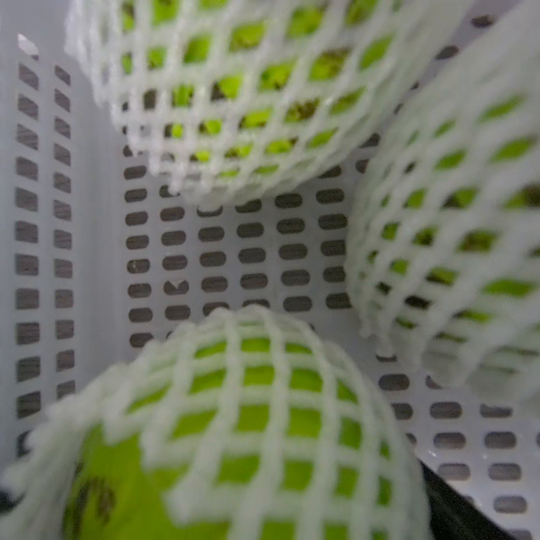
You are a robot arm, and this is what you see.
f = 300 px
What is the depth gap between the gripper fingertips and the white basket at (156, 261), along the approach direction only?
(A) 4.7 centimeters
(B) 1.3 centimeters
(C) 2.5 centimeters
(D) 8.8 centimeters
(A)
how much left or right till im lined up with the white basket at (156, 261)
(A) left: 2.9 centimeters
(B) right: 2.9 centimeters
(A)
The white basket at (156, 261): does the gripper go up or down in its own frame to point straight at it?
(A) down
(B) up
(B)
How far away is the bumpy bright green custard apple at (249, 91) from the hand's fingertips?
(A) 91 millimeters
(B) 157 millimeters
(A)
